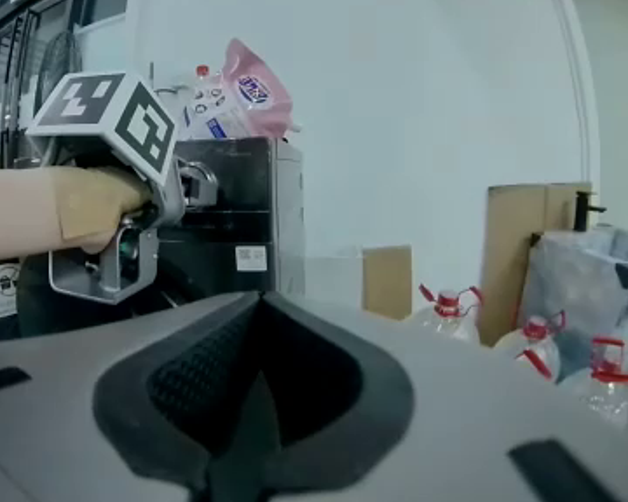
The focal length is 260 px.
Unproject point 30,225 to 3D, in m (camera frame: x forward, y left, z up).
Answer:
(0.093, 0.146, 0.001)

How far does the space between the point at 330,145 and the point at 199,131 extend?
0.696 metres

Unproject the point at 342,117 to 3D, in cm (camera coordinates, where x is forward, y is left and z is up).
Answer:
(93.9, -12.7, 50.7)

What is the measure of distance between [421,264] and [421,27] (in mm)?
980

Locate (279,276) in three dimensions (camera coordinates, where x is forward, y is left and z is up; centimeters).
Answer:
(36.0, 4.4, -3.5)

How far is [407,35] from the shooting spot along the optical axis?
2.679 ft

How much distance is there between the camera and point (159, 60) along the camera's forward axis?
85.7 centimetres

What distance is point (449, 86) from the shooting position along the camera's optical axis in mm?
883

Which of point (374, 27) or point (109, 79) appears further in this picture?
point (374, 27)

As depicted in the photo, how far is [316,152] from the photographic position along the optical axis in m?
0.986

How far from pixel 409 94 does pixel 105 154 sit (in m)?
1.074

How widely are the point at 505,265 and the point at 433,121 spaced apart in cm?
69.5

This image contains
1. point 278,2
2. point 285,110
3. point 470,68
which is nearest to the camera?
point 285,110

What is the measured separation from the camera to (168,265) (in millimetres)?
335

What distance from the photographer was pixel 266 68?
35.2cm

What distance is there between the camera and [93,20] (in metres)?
1.049

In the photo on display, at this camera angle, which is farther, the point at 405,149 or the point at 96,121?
the point at 405,149

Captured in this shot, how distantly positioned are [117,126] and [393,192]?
102.2 cm

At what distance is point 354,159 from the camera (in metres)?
0.990

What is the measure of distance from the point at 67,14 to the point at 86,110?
8.161 ft

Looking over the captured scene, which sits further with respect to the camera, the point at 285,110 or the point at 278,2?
the point at 278,2

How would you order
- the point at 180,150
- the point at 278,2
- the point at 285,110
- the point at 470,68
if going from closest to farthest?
the point at 180,150, the point at 285,110, the point at 278,2, the point at 470,68

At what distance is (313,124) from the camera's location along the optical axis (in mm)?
950
